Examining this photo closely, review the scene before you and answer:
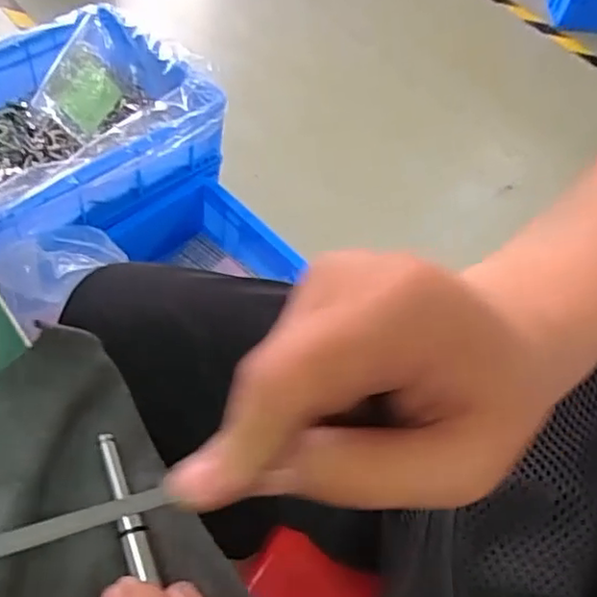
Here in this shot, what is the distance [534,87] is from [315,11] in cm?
57.6

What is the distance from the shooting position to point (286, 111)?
1619mm

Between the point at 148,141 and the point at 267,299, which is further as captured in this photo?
the point at 148,141

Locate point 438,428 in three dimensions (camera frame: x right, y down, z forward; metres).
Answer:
(0.035, 0.033, 0.165)

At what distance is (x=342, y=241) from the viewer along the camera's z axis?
1787 millimetres

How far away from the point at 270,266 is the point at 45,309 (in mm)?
352

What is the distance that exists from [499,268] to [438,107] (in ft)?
5.101

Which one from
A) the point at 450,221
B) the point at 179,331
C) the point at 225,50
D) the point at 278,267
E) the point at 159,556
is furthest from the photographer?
the point at 450,221

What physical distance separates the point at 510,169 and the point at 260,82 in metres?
0.707

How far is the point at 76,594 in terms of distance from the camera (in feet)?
0.460

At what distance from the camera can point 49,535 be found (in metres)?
0.142

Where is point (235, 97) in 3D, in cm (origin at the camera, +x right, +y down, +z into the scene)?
(-15.5, -47.7, 156.1)

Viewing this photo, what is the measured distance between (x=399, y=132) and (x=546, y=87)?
366 millimetres

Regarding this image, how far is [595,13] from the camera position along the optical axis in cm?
152.4

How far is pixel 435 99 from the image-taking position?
1.672 meters

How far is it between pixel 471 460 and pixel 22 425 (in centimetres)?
11.3

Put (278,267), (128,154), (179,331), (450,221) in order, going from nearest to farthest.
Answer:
(179,331)
(128,154)
(278,267)
(450,221)

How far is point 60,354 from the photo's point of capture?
0.169 m

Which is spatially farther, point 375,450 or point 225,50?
point 225,50

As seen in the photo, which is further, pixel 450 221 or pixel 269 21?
pixel 450 221

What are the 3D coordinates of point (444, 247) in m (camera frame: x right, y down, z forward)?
(0.395, -0.137, 1.836)

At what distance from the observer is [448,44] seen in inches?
63.61

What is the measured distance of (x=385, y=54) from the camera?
1.594 metres
